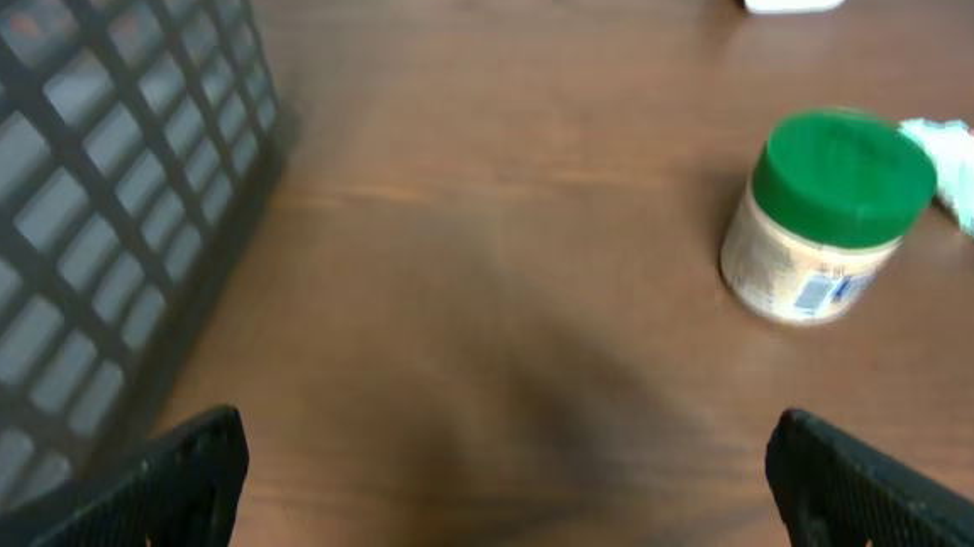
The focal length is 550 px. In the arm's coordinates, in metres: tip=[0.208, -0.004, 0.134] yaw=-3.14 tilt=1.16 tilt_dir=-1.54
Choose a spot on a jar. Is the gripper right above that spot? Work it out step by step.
Jar: pixel (839, 193)
Spot straight below the gripper: below the image
Error right in the image ≈ 0.129 m
Error up in the image ≈ 0.118 m
Image right, in the arm's axes = (cos(yaw), sin(yaw)) = (cos(-3.14), sin(-3.14)) = (-1.000, -0.002)
Image up, in the arm's axes = (-sin(yaw), cos(yaw)) = (0.002, -1.000)
Move = error right × image right + error up × image up = 0.129 × (-1.000, -0.002) + 0.118 × (0.002, -1.000) = (-0.129, -0.118) m
Target = tip + move = (0.208, -0.004) + (-0.129, -0.118) = (0.079, -0.122) m
Length of the move = √((-0.129)² + (-0.118)²) = 0.175 m
Lined up (within 0.02 m)? 0.175 ≥ 0.02, so no
